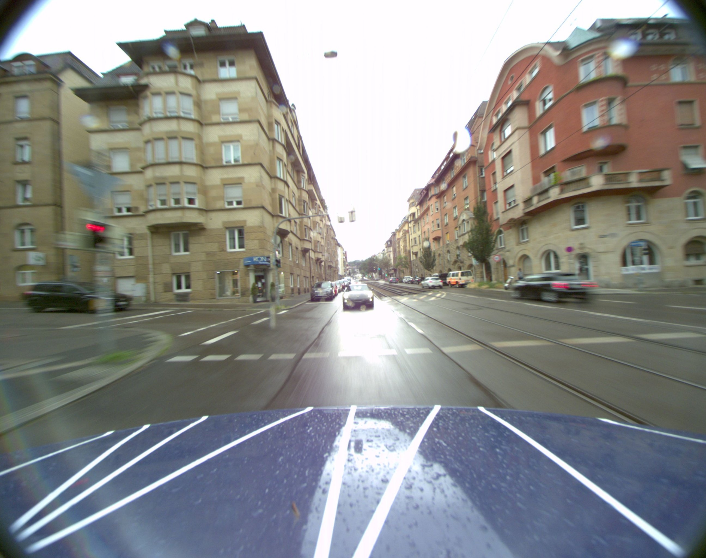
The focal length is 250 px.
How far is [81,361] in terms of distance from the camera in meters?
5.37

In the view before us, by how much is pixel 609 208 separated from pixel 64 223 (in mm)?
40793

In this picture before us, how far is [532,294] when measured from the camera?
41.5ft

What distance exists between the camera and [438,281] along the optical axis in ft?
95.4

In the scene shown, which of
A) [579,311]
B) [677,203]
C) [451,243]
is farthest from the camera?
[451,243]

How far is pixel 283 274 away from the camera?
23.0m

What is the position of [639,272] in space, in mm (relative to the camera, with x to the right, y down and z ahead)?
(20864, -664, 18126)

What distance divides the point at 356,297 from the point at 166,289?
14.6m

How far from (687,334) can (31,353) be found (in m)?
15.4

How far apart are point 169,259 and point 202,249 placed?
2539 mm

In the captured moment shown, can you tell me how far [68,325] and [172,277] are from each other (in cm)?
841

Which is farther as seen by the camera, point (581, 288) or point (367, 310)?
point (367, 310)

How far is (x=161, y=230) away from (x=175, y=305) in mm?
5847

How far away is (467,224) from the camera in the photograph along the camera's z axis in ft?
113

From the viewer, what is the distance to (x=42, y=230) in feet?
60.7

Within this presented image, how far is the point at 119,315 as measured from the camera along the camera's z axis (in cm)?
1296

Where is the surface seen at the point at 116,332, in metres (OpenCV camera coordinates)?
(-8.65, 1.85, 9.02)

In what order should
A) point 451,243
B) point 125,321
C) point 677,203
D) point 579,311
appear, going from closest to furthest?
1. point 579,311
2. point 125,321
3. point 677,203
4. point 451,243

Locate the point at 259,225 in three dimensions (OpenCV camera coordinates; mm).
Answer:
(-6948, -4153, 18243)

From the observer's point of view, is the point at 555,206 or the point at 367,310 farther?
the point at 555,206

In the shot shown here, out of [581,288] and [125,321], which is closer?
[581,288]

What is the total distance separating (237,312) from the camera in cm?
1443

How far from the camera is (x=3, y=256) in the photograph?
18514mm
